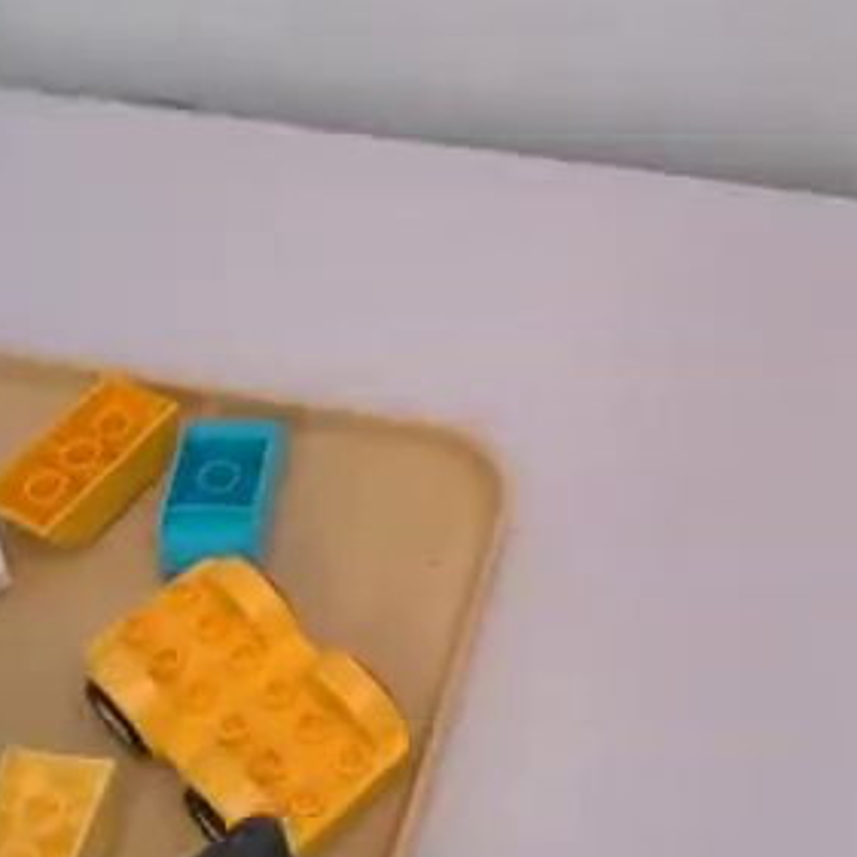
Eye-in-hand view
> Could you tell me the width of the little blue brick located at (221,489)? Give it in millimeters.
38 mm.
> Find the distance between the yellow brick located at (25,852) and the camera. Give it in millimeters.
316 mm.
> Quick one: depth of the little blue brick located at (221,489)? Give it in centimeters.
39.5 cm.
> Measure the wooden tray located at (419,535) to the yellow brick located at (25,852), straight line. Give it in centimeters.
15.3 cm.
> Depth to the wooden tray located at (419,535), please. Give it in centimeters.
41.1 cm.
